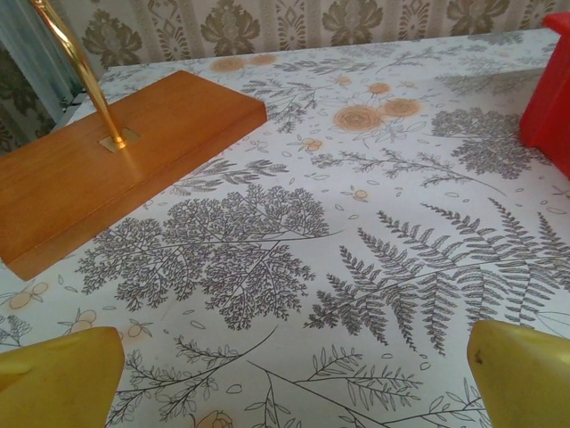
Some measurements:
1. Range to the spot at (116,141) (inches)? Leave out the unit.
10.7
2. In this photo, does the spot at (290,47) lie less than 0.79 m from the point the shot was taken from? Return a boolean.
true
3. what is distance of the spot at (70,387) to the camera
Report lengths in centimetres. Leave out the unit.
7.5
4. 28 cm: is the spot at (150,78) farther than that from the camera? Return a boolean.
true
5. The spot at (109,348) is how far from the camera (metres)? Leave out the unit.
0.089
